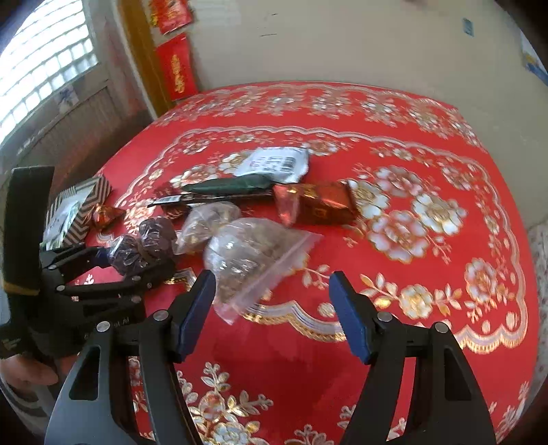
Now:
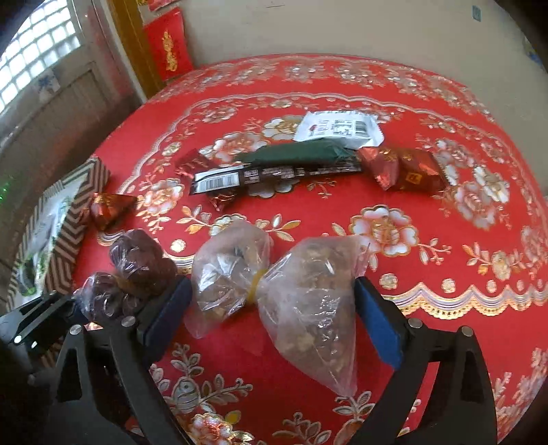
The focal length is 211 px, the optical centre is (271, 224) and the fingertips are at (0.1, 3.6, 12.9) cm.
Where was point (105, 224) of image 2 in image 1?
[102, 227]
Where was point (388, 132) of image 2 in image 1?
[324, 164]
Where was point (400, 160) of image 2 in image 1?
[302, 198]
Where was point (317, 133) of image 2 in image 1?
[252, 169]
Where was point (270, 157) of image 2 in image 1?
[202, 190]
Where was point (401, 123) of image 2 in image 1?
[346, 154]
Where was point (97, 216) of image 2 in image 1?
[96, 221]
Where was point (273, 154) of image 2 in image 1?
[205, 188]
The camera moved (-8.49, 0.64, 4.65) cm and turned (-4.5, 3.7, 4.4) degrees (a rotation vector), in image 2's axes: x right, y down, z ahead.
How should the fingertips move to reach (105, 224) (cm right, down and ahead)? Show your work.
Same point in image 1: (102, 227)
Lens distortion: too large to triangulate
Depth ≈ 16.2 cm
Right of the camera ≈ -16.5 cm
Down from the camera ≈ 0.1 cm
From the fingertips = (right, down, depth) − fingertips = (-16.5, 0.1, 16.2) − (0.1, 3.6, 12.9) = (-16.6, -3.5, 3.3) cm
Between the fingers? no
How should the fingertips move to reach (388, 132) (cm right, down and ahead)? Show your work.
Same point in image 1: (324, 164)
Lens distortion: too large to triangulate
Depth ≈ 19.0 cm
Right of the camera ≈ 12.9 cm
Down from the camera ≈ -10.0 cm
From the fingertips = (right, down, depth) − fingertips = (12.9, -10.0, 19.0) − (0.1, 3.6, 12.9) = (12.8, -13.6, 6.1) cm
Between the fingers? no
